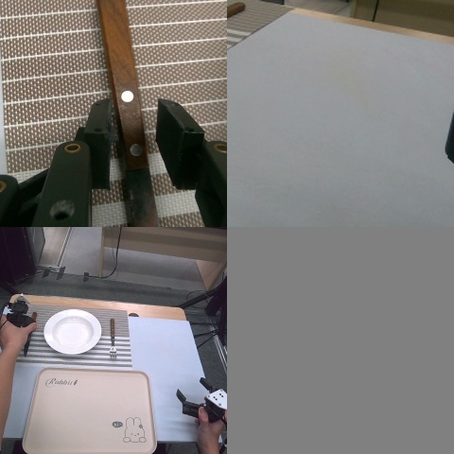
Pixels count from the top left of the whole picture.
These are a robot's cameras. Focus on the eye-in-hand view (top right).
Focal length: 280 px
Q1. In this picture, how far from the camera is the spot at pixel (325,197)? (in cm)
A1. It's 16.2 centimeters away.

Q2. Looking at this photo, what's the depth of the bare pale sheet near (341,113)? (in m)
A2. Roughly 0.233 meters from the viewpoint.

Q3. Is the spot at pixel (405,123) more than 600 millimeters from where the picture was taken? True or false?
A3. false

